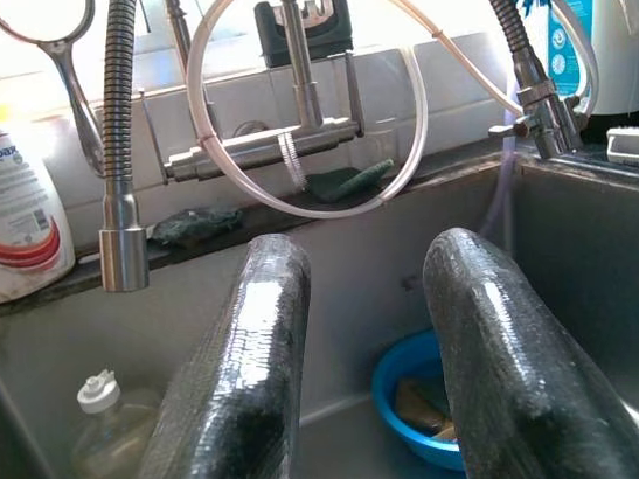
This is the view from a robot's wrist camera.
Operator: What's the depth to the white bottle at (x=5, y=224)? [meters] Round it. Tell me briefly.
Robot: Depth: 0.35 m.
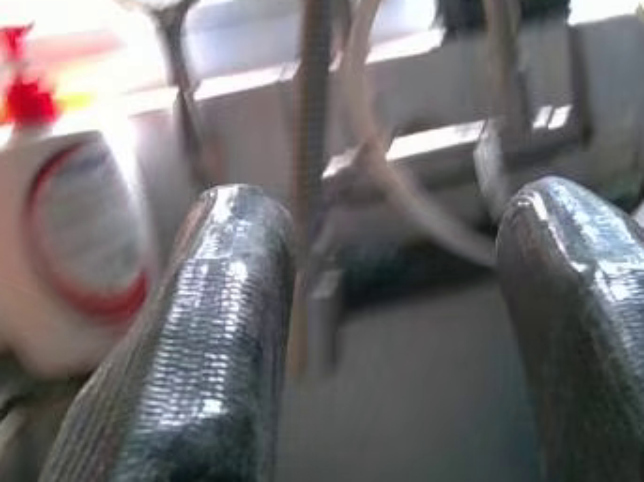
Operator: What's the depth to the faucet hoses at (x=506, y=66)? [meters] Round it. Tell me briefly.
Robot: Depth: 0.43 m.
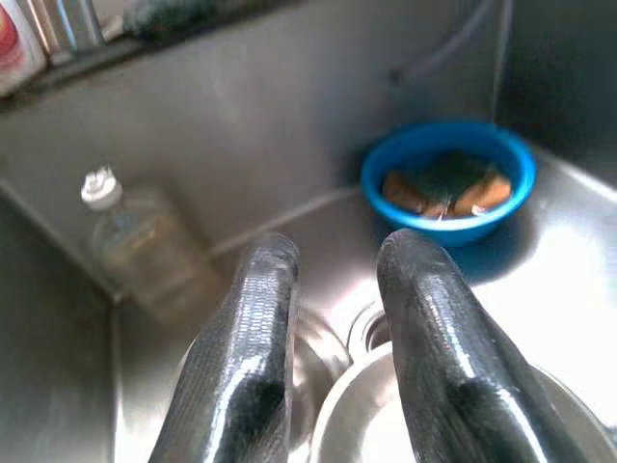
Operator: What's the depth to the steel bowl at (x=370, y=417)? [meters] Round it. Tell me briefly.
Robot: Depth: 0.27 m.
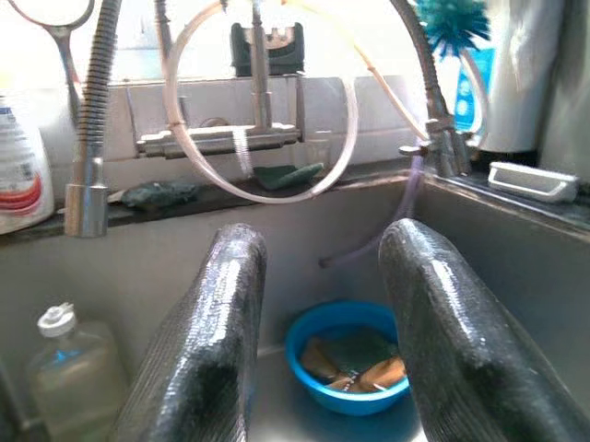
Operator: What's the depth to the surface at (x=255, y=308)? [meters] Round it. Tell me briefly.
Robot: Depth: 0.08 m.
